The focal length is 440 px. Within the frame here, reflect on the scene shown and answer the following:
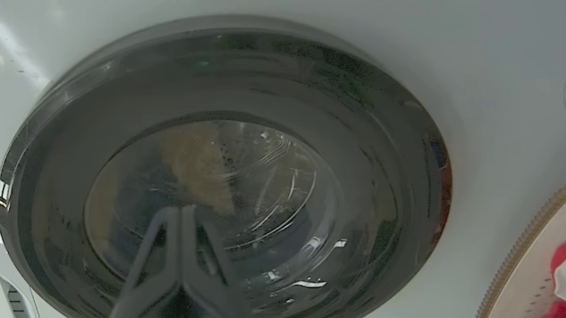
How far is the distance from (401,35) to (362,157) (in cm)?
11.3

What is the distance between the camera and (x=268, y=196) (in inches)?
20.83

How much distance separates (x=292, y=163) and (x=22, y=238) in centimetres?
30.8

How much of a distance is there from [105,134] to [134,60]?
0.283 feet

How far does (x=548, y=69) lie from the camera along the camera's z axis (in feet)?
1.603

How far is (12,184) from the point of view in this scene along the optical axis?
1.254 ft

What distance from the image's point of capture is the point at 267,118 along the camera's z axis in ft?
1.395

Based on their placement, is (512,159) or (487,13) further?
(512,159)

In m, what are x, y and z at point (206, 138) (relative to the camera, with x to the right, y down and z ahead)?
(-0.078, -0.022, 0.448)

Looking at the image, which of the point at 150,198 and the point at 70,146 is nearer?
the point at 70,146

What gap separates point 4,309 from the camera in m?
0.571

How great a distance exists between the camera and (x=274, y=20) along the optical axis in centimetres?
38.8

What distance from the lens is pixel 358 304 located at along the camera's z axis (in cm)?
59.8

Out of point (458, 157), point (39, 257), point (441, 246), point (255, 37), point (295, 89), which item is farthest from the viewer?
point (441, 246)

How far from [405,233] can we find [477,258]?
17.4 cm

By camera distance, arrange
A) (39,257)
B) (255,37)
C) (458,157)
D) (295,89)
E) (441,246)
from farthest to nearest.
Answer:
(441,246), (458,157), (39,257), (295,89), (255,37)

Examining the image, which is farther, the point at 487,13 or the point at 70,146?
the point at 487,13

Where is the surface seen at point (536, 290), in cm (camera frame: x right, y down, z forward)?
(28.7, 15.4, 57.5)

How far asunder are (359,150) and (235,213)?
0.169 meters

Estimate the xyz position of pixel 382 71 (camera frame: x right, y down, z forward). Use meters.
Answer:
(0.076, -0.070, 0.393)

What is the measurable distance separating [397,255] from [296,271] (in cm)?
12.8

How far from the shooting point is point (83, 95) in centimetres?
34.6

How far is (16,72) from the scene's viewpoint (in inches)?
14.60
